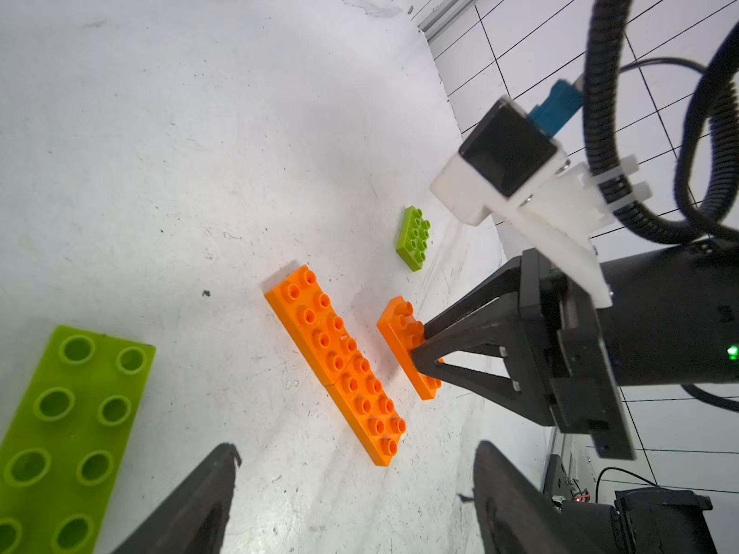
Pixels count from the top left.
depth of the orange brick seen at (362, 400): 19 centimetres
the orange brick seen at (362, 400) length: 6 centimetres
the orange brick seen at (362, 400) → the lime-green studded plastic brick seen at (42, 501) length: 14 centimetres
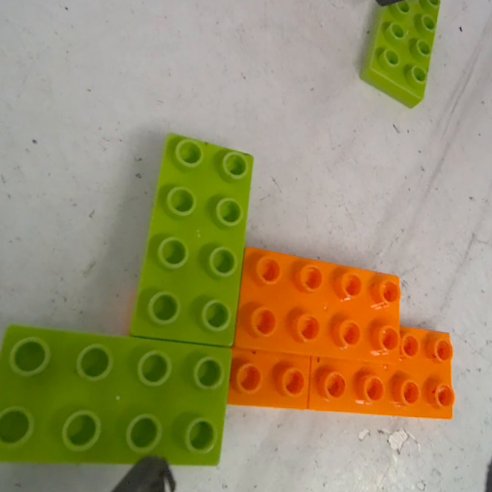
depth of the green brick seen at (190, 279): 16 centimetres
the green brick seen at (190, 279) length: 6 centimetres
the green brick seen at (190, 279) → the lime-green studded plastic brick seen at (91, 397) length: 4 centimetres
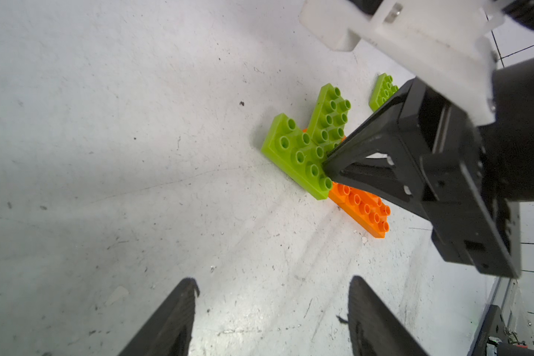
depth of the lime-green studded plastic brick seen at (290, 149): 18 centimetres
the lime-green studded plastic brick seen at (290, 149) length: 6 centimetres
the green brick seen at (330, 117) → the lime-green studded plastic brick seen at (290, 149) length: 5 centimetres
